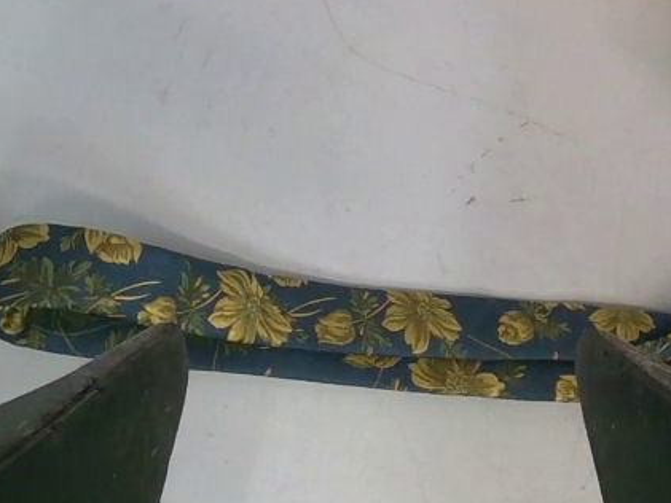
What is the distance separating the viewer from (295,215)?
36.3cm

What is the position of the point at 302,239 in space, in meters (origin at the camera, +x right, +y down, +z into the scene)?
(-0.017, -0.006, 0.362)

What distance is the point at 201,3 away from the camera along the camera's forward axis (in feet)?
1.205

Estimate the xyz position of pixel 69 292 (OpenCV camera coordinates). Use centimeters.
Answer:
(-11.0, 1.7, 29.3)

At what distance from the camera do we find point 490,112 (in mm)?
402

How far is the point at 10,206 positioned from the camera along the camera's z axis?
32.9cm

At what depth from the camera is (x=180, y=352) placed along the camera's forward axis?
5.92 inches

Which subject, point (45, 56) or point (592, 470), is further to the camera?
point (592, 470)

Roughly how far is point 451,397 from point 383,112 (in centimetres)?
16.2

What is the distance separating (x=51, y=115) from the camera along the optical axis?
13.39 inches

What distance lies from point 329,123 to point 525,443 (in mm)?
208

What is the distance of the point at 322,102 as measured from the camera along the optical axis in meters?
0.376

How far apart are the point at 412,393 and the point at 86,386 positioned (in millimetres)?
272

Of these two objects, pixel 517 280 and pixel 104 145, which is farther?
pixel 517 280

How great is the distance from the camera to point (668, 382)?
0.336 ft

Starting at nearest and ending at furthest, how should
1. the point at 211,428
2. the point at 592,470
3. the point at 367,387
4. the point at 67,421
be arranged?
the point at 67,421, the point at 211,428, the point at 367,387, the point at 592,470

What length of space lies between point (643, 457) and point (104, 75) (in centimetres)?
31.7

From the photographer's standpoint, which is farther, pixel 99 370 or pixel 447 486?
pixel 447 486

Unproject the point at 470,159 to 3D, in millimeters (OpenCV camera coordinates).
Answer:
(79, -53, 394)

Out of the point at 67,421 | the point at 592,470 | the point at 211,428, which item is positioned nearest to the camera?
the point at 67,421

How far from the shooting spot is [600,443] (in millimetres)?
127

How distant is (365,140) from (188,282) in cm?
12.7

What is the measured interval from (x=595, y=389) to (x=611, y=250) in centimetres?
30.4
